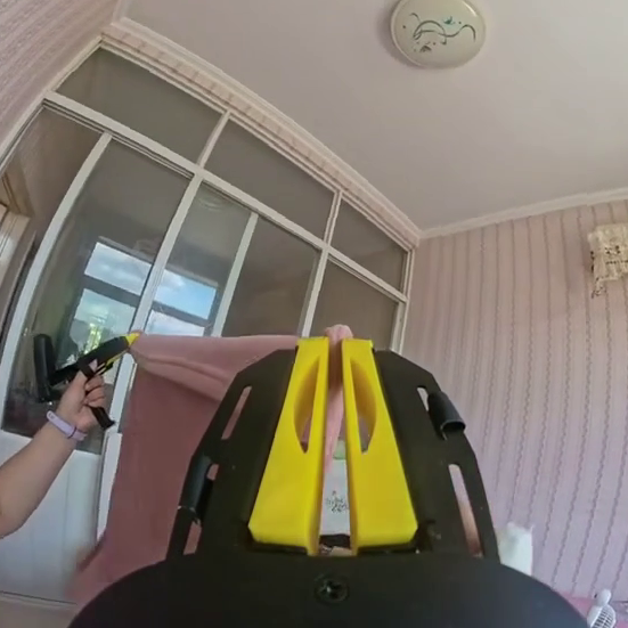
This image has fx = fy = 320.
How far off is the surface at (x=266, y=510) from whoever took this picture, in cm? About 6cm from the camera.
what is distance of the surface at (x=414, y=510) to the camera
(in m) The camera is 0.06m from the surface at (x=414, y=510).
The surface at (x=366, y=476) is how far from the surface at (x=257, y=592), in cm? Best guess: 4cm.
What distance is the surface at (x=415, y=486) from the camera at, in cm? Somewhere near 6cm.
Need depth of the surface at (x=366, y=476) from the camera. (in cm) That's 7cm.
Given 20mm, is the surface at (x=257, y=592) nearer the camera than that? no
